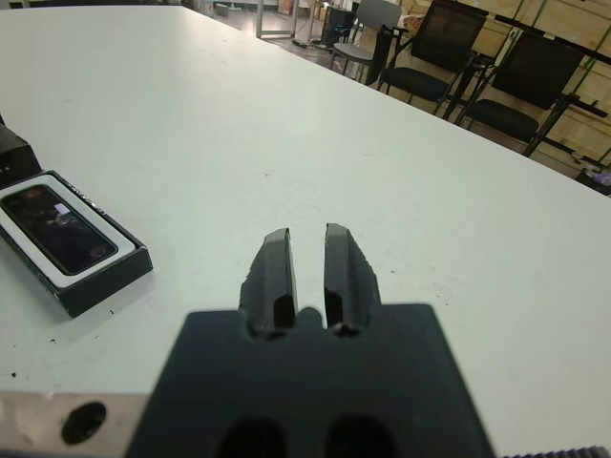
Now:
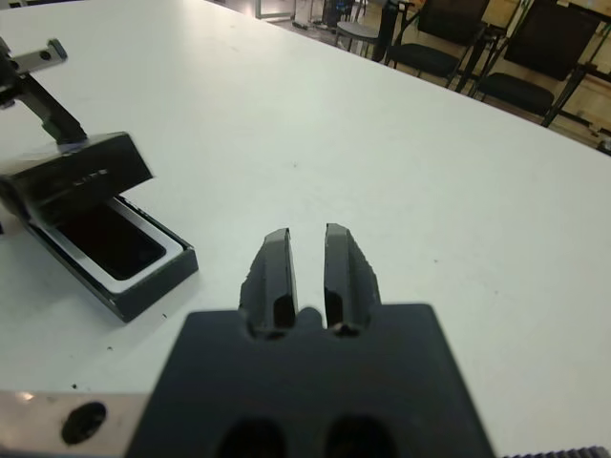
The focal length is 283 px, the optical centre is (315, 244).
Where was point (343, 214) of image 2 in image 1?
[307, 223]
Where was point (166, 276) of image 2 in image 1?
[115, 273]
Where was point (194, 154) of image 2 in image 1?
[166, 158]
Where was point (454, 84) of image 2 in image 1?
[444, 108]
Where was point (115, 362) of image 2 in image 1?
[54, 354]
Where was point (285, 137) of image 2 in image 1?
[261, 148]
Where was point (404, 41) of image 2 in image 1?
[397, 65]
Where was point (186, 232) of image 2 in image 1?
[146, 232]
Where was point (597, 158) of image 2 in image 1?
[565, 183]
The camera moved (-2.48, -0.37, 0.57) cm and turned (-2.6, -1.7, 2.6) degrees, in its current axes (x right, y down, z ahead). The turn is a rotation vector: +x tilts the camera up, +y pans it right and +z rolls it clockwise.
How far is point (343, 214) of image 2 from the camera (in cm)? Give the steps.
In image 1: (307, 223)
Lens distortion: small
Corrected for the turn = (307, 223) rotated by (2.6, 1.7, -2.6) degrees = (314, 210)
Disparity in x = 314 - 343 = -29 px
Pixels from centre = 314 - 315 = -1 px
Depth = (focal length × move right - pixels from centre × move ahead) / disparity = (283 × (-2.48) - (-1) × 0.57) / (-29) = (-701.84 - (-0.57)) / (-29) = -701.27 / (-29) = 24.2 cm
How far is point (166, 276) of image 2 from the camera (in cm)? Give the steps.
In image 1: (115, 273)
Lens distortion: small
Corrected for the turn = (115, 273) rotated by (2.6, 1.7, -2.6) degrees = (129, 268)
Disparity in x = 129 - 166 = -37 px
Pixels from centre = 129 - 315 = -186 px
Depth = (focal length × move right - pixels from centre × move ahead) / disparity = (283 × (-2.48) - (-186) × 0.57) / (-37) = (-701.84 - (-106.02)) / (-37) = -595.82 / (-37) = 16.1 cm
